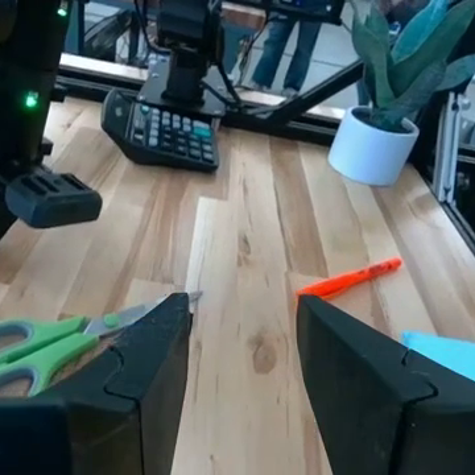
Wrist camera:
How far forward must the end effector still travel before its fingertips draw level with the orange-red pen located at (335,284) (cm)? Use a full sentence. The gripper's remaining advance to be level with the orange-red pen located at (335,284) is 25.3cm.
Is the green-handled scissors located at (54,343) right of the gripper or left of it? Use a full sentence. To grasp the green-handled scissors located at (54,343), the jaws have to slide left.
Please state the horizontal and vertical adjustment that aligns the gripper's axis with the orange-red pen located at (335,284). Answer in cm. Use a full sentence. In the gripper's frame, pointing the fingers straight at the orange-red pen located at (335,284) calls for a shift of 10.1cm right and 11.3cm down.
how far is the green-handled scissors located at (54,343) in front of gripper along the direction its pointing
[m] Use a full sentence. The forward distance from the fingertips along the gripper's pointing direction to the green-handled scissors located at (54,343) is 0.148m.
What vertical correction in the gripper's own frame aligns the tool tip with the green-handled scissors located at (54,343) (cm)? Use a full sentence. For the arm to point straight at the green-handled scissors located at (54,343), its up/down shift in the gripper's own frame is 10.6cm down.
